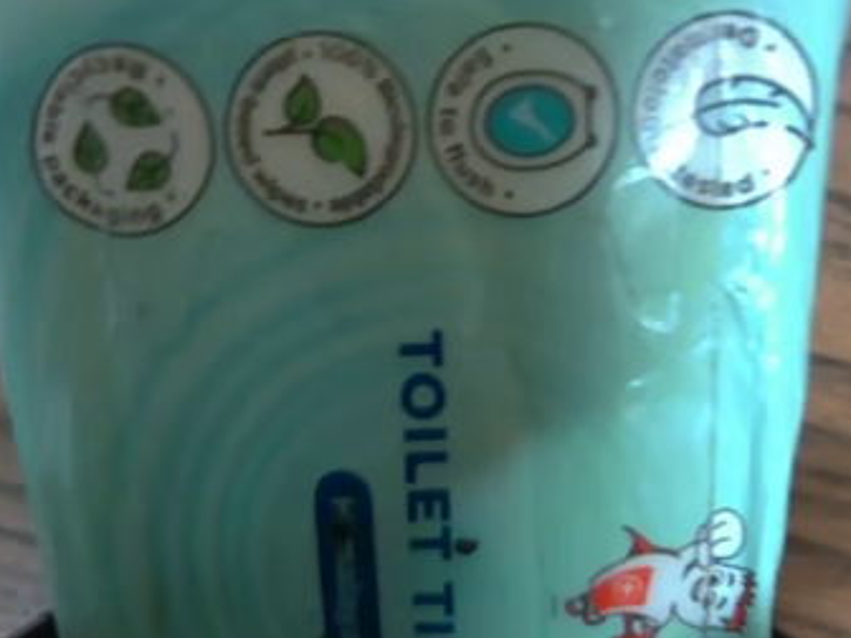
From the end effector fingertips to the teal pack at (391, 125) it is 6.1 cm.
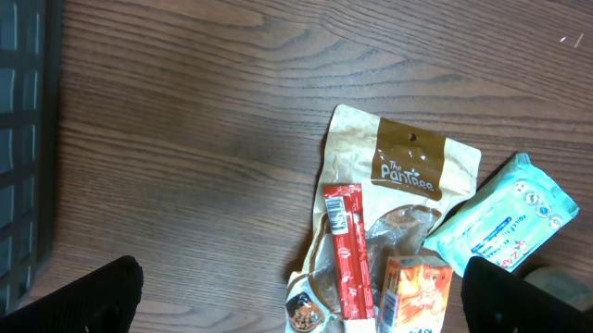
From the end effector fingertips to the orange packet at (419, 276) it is 19.3 cm.
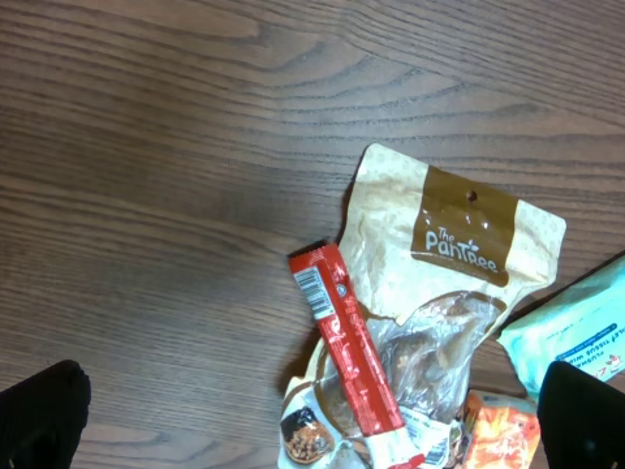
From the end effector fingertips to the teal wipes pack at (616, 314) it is 29.4 cm.
